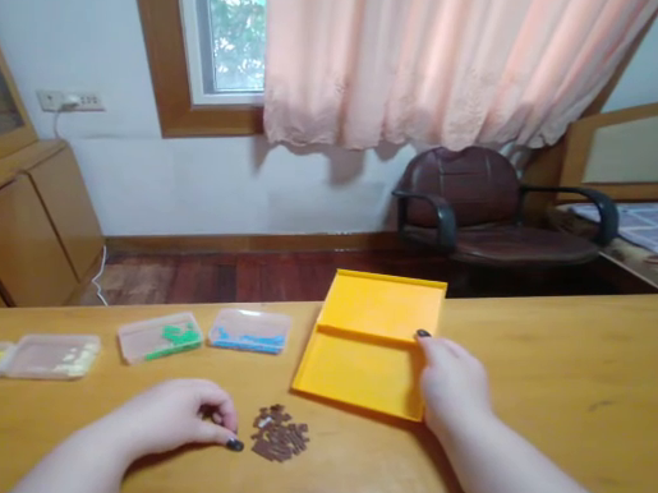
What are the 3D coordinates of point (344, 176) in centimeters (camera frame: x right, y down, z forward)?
(5.3, -38.9, 173.3)

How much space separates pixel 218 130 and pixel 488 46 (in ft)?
3.09

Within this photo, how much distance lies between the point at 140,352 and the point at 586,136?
178.4cm

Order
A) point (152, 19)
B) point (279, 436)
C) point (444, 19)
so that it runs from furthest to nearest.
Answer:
point (444, 19) → point (152, 19) → point (279, 436)

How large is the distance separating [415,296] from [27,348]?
0.47m

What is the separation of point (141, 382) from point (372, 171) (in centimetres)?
150.6

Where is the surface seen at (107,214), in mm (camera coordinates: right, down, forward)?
(-941, -187, 1567)

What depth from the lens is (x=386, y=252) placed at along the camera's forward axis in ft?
6.46

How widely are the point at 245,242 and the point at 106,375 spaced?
1.48 metres

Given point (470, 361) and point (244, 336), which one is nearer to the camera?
point (470, 361)

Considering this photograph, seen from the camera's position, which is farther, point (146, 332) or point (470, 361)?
point (146, 332)

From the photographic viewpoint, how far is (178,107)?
1.41 metres

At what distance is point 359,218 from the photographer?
6.192ft

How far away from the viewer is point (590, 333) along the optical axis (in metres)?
0.55

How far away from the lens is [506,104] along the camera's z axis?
63.52 inches

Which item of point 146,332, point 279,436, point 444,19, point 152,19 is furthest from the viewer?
point 444,19

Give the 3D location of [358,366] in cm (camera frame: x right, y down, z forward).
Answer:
(3.0, 17.1, 43.7)

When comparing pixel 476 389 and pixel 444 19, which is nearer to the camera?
pixel 476 389

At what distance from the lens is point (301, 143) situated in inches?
62.26

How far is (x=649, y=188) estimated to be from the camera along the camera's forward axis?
176.5 cm

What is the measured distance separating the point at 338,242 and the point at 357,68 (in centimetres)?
94.5

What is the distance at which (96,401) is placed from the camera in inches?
14.94

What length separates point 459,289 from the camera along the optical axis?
1946 millimetres
